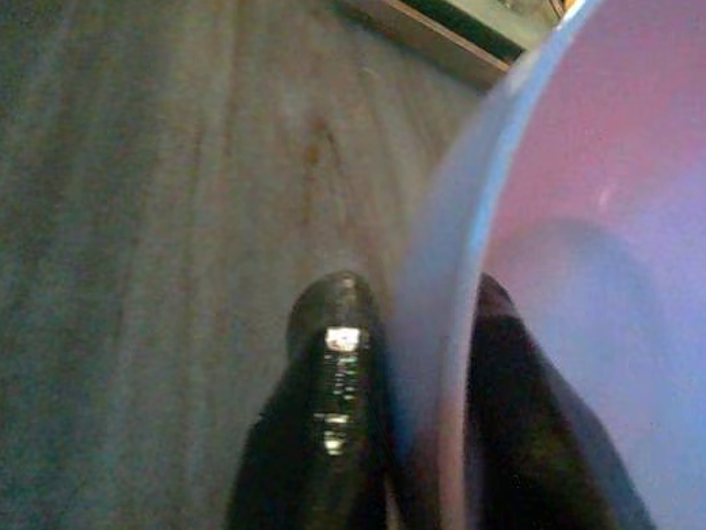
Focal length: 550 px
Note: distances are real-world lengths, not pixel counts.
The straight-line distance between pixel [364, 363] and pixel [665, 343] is 4 inches.
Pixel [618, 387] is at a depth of 5 inches.
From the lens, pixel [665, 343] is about 5 inches away.
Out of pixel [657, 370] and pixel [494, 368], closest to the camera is pixel [494, 368].
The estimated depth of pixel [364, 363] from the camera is 3 inches.
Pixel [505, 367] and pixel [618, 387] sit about 3 inches from each other.
